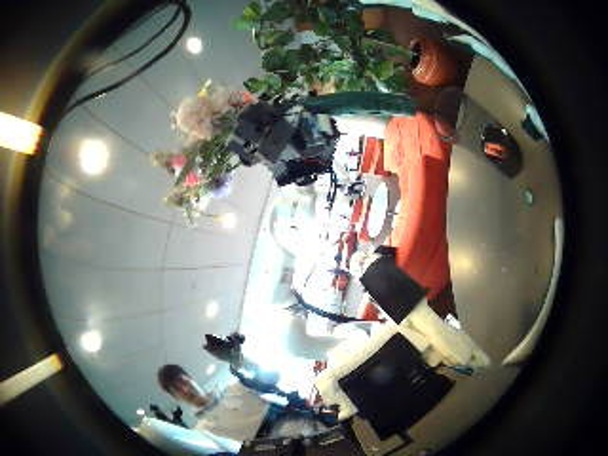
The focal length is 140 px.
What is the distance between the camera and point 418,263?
2.587 feet

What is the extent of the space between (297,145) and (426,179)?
0.969 meters

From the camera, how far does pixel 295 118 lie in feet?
0.537

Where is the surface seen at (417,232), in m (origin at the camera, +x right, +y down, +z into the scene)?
(0.751, 0.054, 0.756)

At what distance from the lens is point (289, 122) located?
0.160 metres

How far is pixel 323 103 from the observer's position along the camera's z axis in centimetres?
17.8

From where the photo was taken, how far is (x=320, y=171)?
12.59 inches

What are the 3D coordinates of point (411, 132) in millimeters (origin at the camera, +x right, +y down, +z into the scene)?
(1232, -1020, 1137)

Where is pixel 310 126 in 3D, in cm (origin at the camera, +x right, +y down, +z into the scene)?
(1.6, -14.1, 18.1)

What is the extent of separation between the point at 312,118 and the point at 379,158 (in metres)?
2.970

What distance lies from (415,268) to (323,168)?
1008 millimetres

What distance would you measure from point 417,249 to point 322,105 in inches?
39.90

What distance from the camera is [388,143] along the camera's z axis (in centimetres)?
190.8

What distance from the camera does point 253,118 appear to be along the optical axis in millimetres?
133

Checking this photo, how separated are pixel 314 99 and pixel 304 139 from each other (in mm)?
75

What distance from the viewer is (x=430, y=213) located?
702 mm

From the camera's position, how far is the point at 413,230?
2.578 feet
